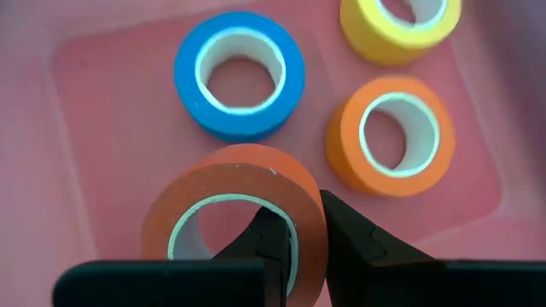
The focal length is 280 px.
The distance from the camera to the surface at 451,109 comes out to 16.9 centimeters.
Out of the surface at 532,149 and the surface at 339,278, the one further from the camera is the surface at 532,149.
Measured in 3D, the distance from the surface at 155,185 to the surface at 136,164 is 1.5 centimeters.
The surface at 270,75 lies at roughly 15.7 centimeters from the camera.
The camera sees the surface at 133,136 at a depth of 14.5 centimeters.
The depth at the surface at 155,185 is 14.3 centimeters.
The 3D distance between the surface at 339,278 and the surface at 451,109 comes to 14.6 centimeters.
